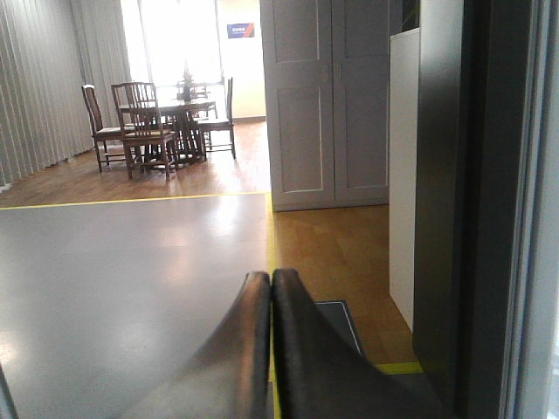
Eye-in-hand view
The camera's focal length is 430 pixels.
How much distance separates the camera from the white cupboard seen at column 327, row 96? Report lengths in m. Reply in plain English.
The distance between the camera and the white cupboard seen at column 327, row 96 comes out to 3.25 m.

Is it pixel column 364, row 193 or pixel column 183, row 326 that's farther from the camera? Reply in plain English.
As for pixel column 364, row 193 and pixel column 183, row 326, the farther away is pixel column 364, row 193.

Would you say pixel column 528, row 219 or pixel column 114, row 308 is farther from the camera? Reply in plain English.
Of the pair pixel column 528, row 219 and pixel column 114, row 308, the one farther out is pixel column 114, row 308.

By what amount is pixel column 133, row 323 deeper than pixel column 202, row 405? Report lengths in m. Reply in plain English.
The distance from the camera to pixel column 133, row 323 minus the distance to pixel column 202, row 405 comes out to 1.94 m.

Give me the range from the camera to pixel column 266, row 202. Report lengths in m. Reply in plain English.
Judging by eye, pixel column 266, row 202 is 3.59 m from the camera.

